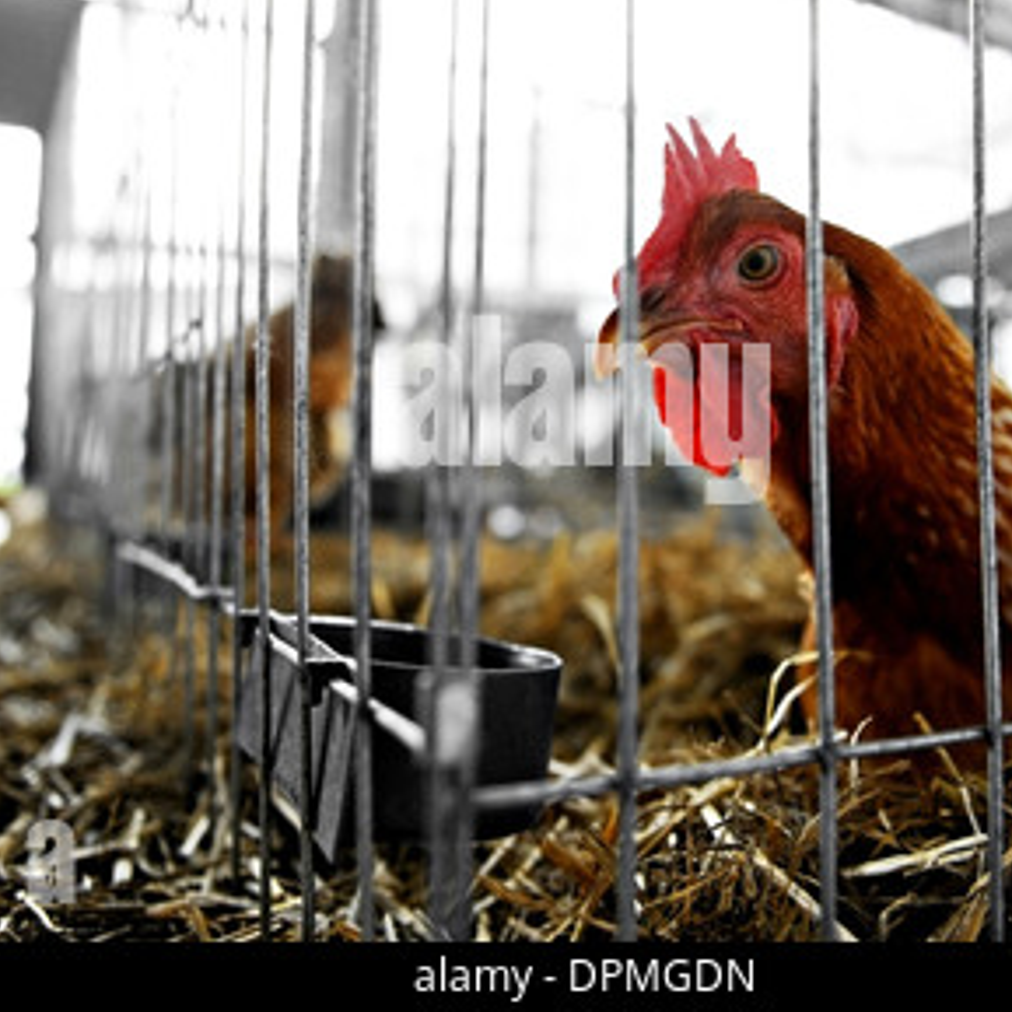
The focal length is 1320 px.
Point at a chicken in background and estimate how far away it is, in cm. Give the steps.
Position in the image: (320, 393)
Edge pixels: (281, 527), (334, 257)
Size in the image = √((334 − 281)² + (527 − 257)²) = 275 px
True size ≈ 19.0 cm
Depth = focal length × true size / size in the image = 1320 × 19.0 / 275 = 91.2 cm
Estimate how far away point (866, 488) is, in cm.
41.9
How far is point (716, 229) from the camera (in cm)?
40.9
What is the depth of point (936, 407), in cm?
42.0
